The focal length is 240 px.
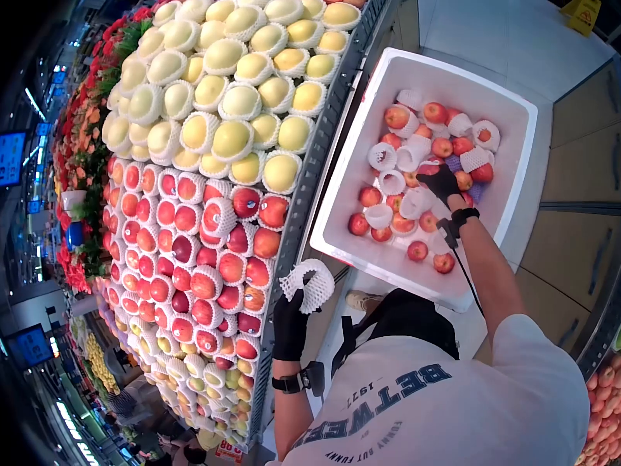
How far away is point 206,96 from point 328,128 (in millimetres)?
318

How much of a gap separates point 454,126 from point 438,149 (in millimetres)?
102

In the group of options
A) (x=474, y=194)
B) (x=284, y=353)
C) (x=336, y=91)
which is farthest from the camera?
(x=474, y=194)

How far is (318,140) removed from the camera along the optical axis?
560 mm

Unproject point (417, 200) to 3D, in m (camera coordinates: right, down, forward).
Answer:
(0.341, -0.108, 0.716)

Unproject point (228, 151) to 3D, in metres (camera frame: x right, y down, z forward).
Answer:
(-0.180, -0.176, 0.479)

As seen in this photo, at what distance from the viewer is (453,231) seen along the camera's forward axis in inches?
18.04

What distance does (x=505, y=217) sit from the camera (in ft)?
1.421

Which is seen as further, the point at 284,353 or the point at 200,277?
the point at 200,277

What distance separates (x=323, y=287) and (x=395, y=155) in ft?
1.550

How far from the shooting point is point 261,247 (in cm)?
57.6

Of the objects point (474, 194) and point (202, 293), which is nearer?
point (202, 293)

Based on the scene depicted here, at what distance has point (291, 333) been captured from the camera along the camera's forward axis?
419 mm

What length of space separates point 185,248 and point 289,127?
41.5 cm

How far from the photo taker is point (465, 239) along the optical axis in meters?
0.410

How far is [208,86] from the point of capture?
0.443m

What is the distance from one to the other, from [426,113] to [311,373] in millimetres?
767

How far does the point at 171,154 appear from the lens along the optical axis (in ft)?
1.614

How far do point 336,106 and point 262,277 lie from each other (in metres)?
0.480

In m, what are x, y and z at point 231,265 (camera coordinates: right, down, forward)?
(-0.203, 0.080, 0.591)

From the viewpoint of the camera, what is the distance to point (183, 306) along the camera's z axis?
64.5 cm

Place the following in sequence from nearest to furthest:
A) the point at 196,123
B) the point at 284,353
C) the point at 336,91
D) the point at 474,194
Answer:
the point at 284,353 → the point at 196,123 → the point at 336,91 → the point at 474,194

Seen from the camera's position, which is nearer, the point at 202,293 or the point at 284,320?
the point at 284,320
